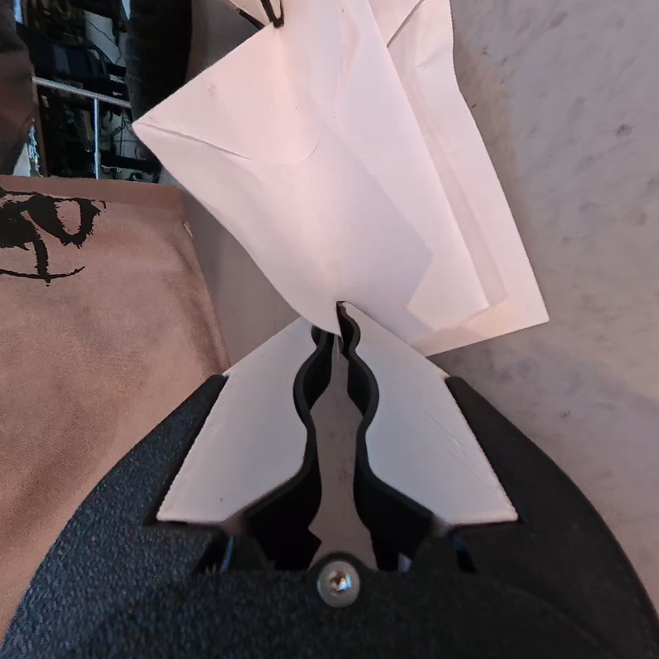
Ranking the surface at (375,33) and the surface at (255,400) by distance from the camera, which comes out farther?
It would be the surface at (375,33).
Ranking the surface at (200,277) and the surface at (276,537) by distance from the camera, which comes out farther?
It would be the surface at (200,277).
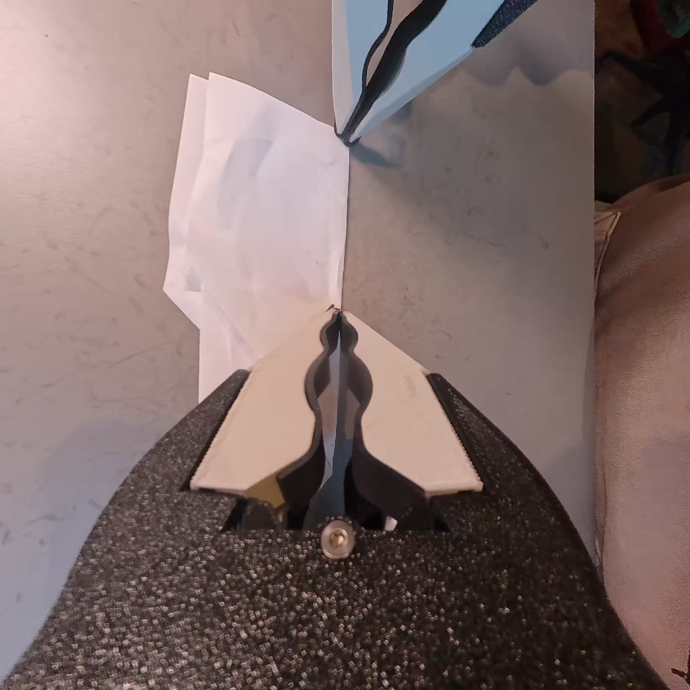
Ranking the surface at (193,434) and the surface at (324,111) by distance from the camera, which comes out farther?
It would be the surface at (324,111).
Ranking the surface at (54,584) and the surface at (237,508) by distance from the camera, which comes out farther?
It would be the surface at (54,584).
